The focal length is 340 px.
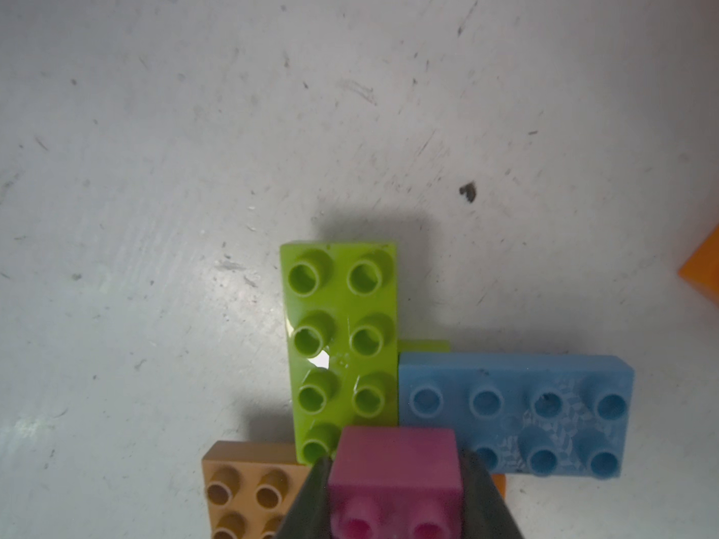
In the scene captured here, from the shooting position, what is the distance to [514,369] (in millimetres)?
87

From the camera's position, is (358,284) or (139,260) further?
(139,260)

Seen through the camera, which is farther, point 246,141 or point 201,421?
point 201,421

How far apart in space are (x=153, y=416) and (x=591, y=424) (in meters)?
0.137

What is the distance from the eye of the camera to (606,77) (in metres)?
0.086

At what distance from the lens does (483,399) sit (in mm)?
90

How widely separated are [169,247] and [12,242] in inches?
2.09

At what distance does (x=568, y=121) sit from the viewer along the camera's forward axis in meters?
0.089

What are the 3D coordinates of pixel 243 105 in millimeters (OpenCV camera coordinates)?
(-32, -42, 94)

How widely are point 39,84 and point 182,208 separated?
0.168 feet

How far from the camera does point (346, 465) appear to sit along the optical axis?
0.272 ft

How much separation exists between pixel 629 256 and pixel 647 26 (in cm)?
5.4

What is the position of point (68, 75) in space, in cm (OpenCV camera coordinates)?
(-8.3, -5.1, 9.7)

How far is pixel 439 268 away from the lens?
0.322 feet

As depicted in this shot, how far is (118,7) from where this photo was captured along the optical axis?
0.092 m

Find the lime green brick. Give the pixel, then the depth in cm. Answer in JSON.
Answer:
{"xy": [341, 337], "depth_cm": 9.0}

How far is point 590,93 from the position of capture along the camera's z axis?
0.087 m

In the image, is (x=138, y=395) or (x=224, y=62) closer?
(x=224, y=62)

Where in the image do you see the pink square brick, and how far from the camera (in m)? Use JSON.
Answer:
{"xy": [391, 528], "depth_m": 0.079}
